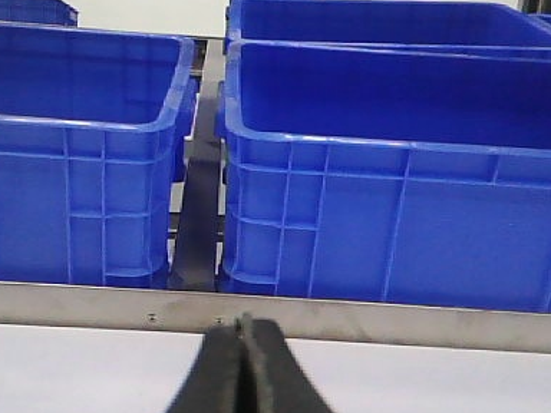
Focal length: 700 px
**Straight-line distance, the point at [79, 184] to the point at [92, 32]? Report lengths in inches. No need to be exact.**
They're about 12 inches apart.

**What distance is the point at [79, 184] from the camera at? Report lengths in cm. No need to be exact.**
55 centimeters from the camera.

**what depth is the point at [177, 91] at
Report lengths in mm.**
611 millimeters from the camera.

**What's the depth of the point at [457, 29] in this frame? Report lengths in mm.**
1107 millimeters, roughly.

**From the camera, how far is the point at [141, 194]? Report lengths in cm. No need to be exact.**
Somewhere near 55 centimeters.

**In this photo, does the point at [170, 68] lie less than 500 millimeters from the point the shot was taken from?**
no

